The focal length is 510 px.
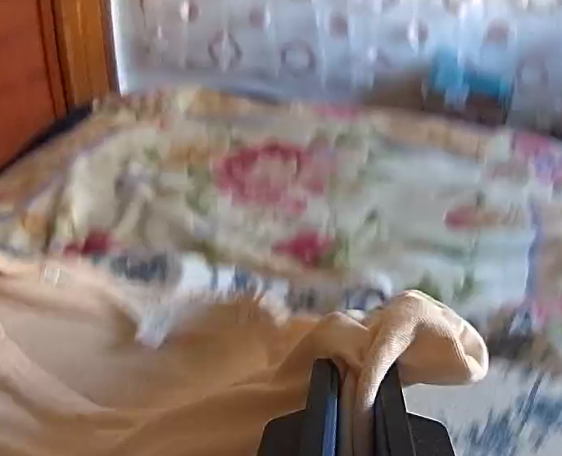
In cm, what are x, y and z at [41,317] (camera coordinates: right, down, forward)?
(-16.3, 5.8, 30.9)

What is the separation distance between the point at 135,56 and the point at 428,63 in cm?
132.0

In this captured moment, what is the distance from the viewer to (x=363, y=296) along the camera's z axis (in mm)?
633

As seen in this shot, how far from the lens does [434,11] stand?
1701 millimetres

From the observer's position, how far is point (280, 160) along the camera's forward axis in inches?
44.35

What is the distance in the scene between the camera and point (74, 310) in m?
0.317

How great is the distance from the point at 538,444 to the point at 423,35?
1798 millimetres

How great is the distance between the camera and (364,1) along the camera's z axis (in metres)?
1.768

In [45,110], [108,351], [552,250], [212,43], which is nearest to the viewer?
[108,351]

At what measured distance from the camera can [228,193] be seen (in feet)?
3.340

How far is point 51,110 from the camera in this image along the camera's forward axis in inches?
50.03

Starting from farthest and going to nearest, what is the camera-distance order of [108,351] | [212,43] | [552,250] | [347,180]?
[212,43] → [347,180] → [552,250] → [108,351]

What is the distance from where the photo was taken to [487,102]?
161.7 cm

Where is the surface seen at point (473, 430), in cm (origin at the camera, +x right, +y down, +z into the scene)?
(10.2, 11.1, 24.5)

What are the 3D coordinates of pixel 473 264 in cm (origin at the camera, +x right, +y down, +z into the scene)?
(31.5, 5.9, 78.9)

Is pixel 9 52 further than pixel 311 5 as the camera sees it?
No

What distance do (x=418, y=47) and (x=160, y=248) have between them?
1.394 meters

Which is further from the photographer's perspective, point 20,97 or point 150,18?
point 150,18

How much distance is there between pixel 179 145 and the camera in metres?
1.204

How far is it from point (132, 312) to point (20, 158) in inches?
39.23

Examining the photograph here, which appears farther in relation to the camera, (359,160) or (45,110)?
(45,110)

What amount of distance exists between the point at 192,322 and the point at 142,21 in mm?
2127

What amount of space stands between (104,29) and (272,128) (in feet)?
4.434
